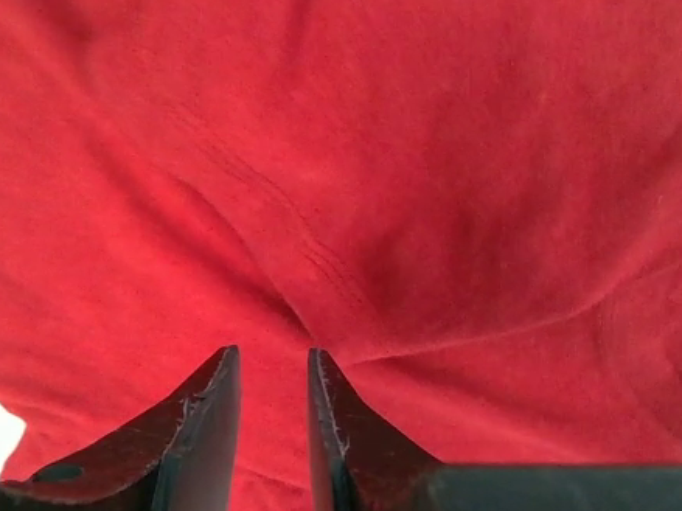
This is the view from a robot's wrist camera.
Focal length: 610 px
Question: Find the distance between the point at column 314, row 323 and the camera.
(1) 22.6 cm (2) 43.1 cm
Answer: 1

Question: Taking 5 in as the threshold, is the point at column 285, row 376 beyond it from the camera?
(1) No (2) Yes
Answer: 2

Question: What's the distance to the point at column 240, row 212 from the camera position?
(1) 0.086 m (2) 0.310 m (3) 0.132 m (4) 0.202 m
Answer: 4

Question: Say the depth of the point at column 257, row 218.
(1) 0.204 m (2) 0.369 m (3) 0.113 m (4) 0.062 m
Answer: 1

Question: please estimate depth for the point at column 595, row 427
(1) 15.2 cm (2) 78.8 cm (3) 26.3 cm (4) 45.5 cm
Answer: 3

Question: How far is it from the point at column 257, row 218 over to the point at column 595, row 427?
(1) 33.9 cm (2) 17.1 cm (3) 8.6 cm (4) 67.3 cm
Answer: 2

